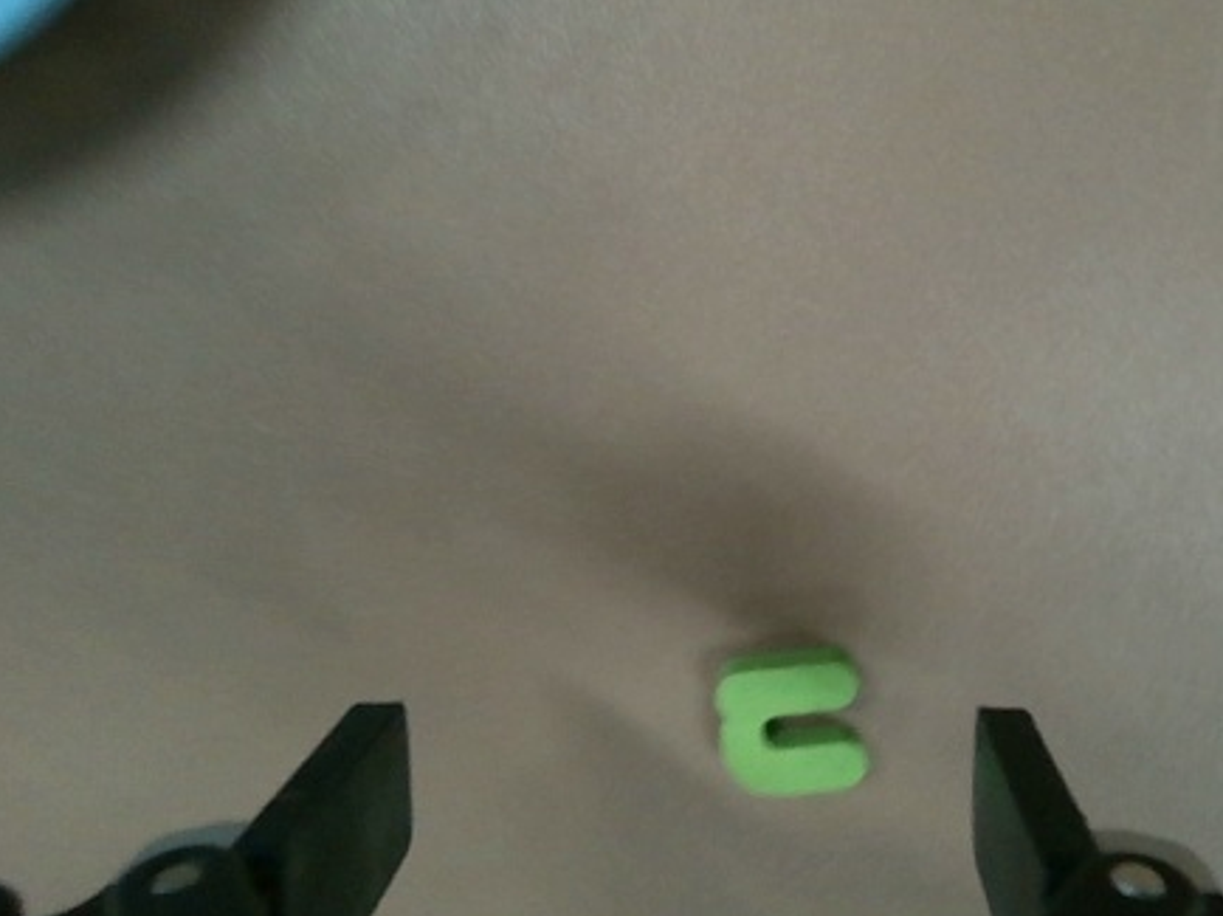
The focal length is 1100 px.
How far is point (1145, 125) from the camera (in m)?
0.179
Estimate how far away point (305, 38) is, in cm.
18.1
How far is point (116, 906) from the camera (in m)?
0.103
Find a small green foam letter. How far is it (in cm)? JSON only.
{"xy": [784, 748], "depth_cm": 18.6}
